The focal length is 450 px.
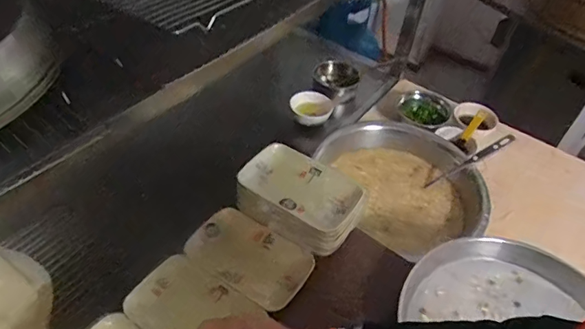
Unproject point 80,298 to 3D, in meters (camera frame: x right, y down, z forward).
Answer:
(-0.373, 0.236, 0.790)

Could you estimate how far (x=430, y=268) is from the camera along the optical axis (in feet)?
2.389

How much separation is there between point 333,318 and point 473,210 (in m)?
0.417

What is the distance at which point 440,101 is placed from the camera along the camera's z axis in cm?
119.5

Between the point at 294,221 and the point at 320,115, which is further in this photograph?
the point at 320,115

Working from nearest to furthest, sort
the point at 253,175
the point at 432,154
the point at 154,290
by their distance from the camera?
the point at 154,290
the point at 253,175
the point at 432,154

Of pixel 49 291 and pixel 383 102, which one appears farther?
pixel 383 102

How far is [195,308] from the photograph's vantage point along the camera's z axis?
630 millimetres

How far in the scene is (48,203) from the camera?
874 millimetres

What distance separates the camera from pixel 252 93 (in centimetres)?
109.3

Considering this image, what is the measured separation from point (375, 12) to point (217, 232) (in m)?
1.327

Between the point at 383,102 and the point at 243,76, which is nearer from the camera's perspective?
the point at 243,76

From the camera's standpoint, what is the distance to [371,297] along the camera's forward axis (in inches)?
27.00

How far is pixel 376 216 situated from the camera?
92.0 centimetres

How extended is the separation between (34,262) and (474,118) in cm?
101.5

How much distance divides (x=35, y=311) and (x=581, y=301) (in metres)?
0.864

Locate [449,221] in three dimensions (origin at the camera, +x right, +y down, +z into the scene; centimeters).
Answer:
(32.1, 11.6, 91.5)

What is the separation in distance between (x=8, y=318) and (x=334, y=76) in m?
0.940

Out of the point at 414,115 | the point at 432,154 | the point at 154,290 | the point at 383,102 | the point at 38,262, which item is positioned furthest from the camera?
the point at 383,102

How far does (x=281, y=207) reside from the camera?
68.7 centimetres

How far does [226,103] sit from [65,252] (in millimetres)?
494

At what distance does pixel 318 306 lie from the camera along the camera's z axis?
2.177 feet

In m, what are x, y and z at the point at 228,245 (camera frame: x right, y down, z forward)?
(-0.102, 0.129, 0.715)
